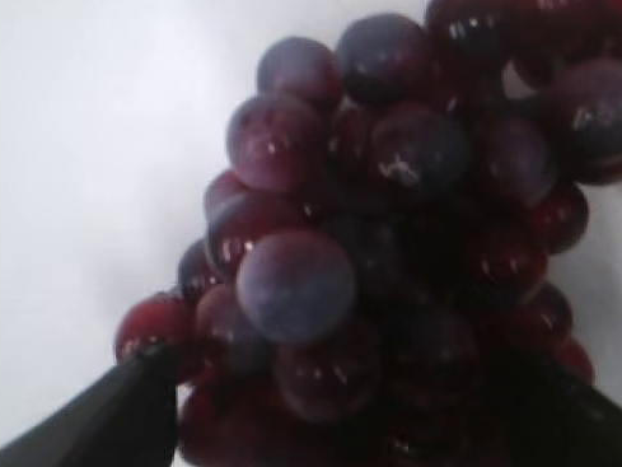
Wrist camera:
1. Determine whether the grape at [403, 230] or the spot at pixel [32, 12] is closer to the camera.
the grape at [403, 230]
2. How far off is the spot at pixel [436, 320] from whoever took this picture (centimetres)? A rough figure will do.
11 cm
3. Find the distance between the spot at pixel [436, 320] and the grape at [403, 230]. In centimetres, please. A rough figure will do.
2 cm
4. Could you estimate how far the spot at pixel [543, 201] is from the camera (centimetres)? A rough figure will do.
12 cm
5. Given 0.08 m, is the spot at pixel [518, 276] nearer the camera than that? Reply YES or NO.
NO
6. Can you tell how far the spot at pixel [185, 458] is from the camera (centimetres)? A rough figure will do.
12 cm
